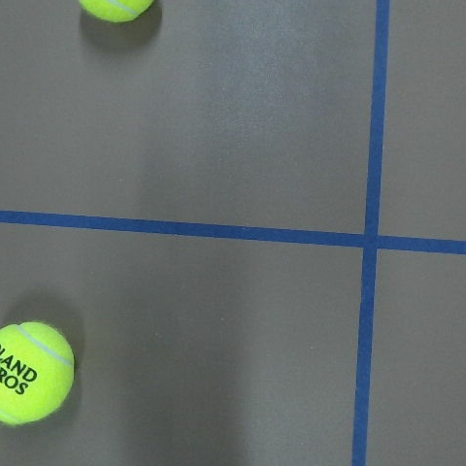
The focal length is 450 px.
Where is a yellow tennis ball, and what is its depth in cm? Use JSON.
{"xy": [23, 366], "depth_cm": 29.4}
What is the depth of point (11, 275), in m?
0.364
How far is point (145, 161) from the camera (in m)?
0.361
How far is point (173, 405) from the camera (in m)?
0.344
